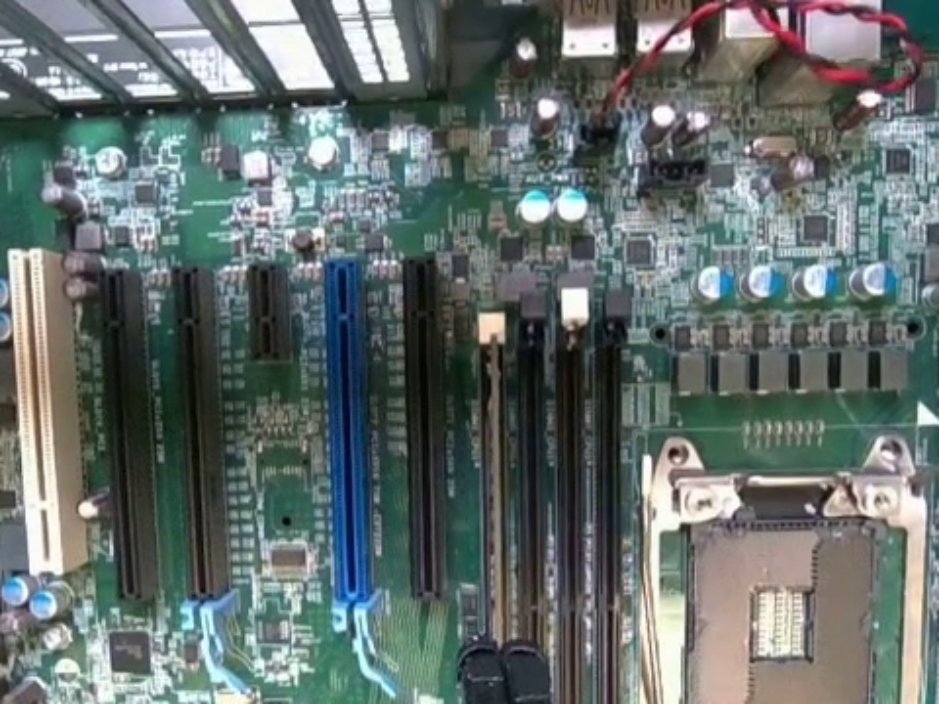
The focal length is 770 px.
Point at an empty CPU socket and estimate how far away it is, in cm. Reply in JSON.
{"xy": [785, 605], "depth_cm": 20.9}
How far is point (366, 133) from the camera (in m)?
0.20
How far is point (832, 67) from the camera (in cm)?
17.3
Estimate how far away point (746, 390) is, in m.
0.20
